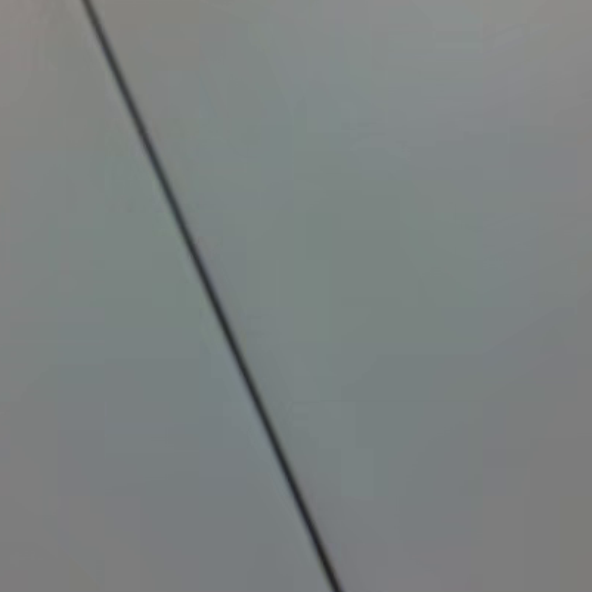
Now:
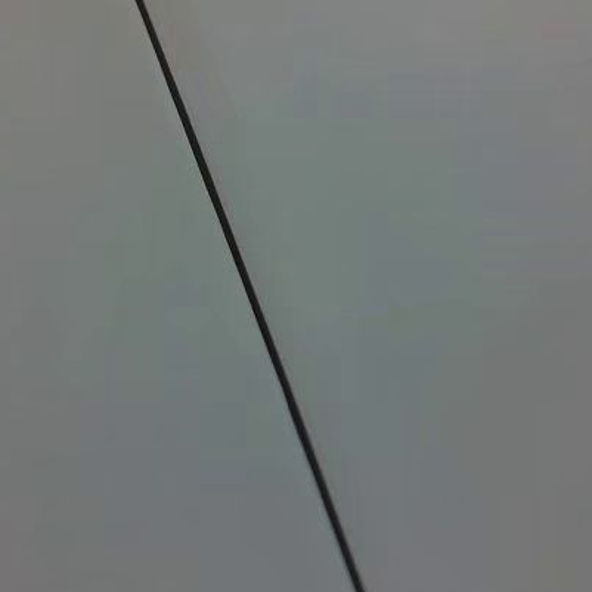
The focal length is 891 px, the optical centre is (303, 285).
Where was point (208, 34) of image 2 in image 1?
[206, 197]
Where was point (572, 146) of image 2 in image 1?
[561, 275]
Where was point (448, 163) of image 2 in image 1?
[443, 301]
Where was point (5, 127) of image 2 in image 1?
[22, 305]
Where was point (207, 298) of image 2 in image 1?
[222, 455]
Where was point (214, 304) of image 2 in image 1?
[230, 460]
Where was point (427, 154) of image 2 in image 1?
[422, 294]
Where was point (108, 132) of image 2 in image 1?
[119, 299]
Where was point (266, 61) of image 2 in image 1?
[262, 217]
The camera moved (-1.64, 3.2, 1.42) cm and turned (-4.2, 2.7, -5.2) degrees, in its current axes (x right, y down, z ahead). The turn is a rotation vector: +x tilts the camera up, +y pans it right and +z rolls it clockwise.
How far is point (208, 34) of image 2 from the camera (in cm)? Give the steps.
Match in image 1: (206, 197)
Lens distortion: small
Corrected for the turn = (206, 197) rotated by (4.2, -2.7, 5.2) degrees = (174, 119)
Parallax in y = 119 - 34 = 85 px
Pixels from centre = 119 - 285 = -166 px
Depth = (focal length * move down - pixels from centre * move ahead) / parallax = (891 * 3.2 - (-166) * 1.42) / 85 = (2851.2 - (-235.72)) / 85 = 3086.92 / 85 = 36.3 cm
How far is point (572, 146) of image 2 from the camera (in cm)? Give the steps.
Match in image 1: (561, 275)
Lens distortion: small
Corrected for the turn = (561, 275) rotated by (4.2, -2.7, 5.2) degrees = (519, 231)
Parallax in y = 231 - 146 = 85 px
Pixels from centre = 231 - 285 = -54 px
Depth = (focal length * move down - pixels from centre * move ahead) / parallax = (891 * 3.2 - (-54) * 1.42) / 85 = (2851.2 - (-76.68)) / 85 = 2927.88 / 85 = 34.4 cm
